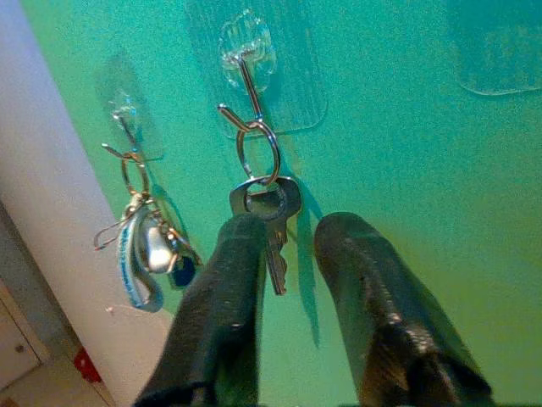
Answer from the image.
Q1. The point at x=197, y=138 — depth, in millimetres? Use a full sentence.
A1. The point at x=197, y=138 is at a depth of 141 millimetres.

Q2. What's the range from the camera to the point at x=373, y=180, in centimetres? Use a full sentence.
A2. The range from the camera to the point at x=373, y=180 is 9.7 centimetres.

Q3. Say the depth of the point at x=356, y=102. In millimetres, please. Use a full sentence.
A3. Along the camera's viewing axis, the point at x=356, y=102 is 92 millimetres out.

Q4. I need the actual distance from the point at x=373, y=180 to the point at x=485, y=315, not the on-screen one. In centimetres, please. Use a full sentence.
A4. The direct distance between the point at x=373, y=180 and the point at x=485, y=315 works out to 4.7 centimetres.

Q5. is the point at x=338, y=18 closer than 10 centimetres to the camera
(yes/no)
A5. yes

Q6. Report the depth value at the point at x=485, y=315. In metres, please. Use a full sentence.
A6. The point at x=485, y=315 is at a depth of 0.092 metres.

